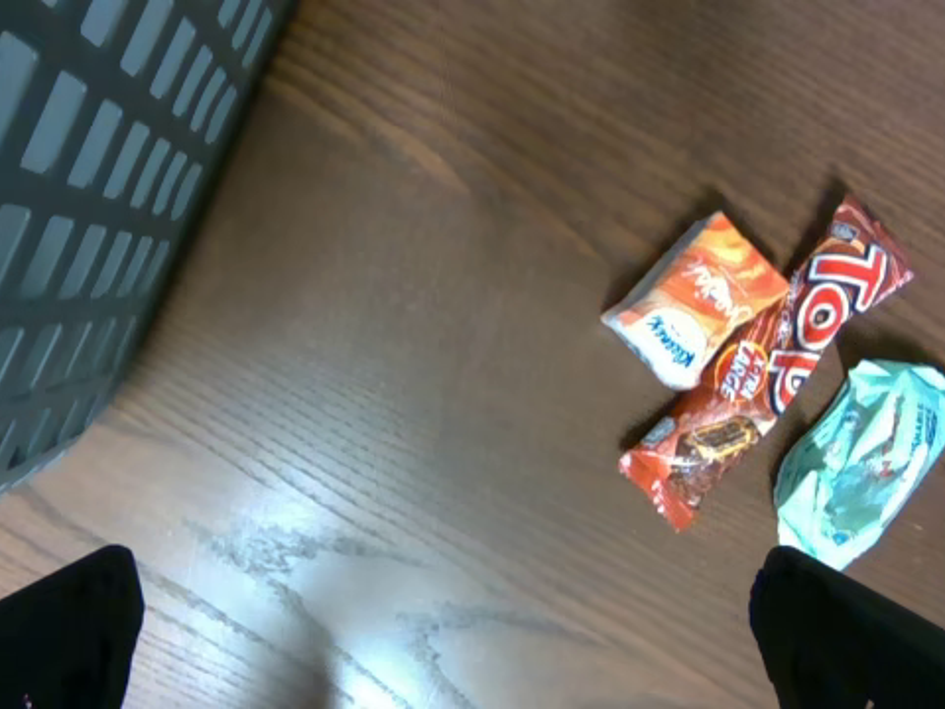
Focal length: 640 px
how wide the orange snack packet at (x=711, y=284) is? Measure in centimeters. 4.6 centimeters
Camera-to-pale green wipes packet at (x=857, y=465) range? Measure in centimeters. 30.5 centimeters
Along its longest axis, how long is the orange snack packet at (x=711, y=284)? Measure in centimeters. 7.4 centimeters
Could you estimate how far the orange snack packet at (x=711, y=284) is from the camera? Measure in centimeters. 29.5 centimeters
